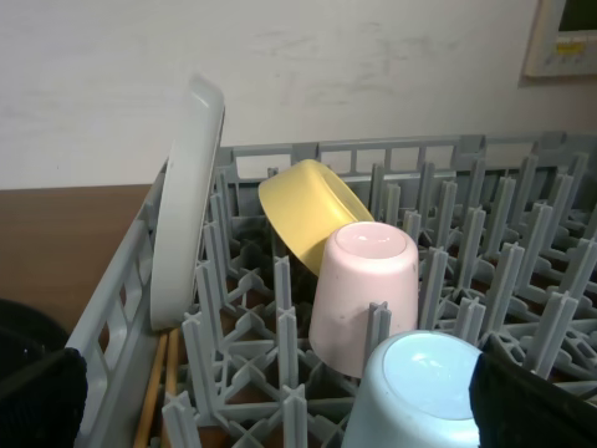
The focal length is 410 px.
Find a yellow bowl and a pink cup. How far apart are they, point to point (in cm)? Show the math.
Yellow bowl: pixel (311, 204), depth ≈ 30.6 cm
Pink cup: pixel (370, 263), depth ≈ 24.4 cm
Gap in the image plane ≈ 4.8 cm
Depth gap = 30.6 - 24.4 = 6.2 cm
Straight-line distance = √(gap in the image plane² + depth gap²) = √(4.8² + 6.2²) = 7.8 cm
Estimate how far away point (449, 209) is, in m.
0.388
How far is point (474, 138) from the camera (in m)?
0.467
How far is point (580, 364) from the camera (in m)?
0.286
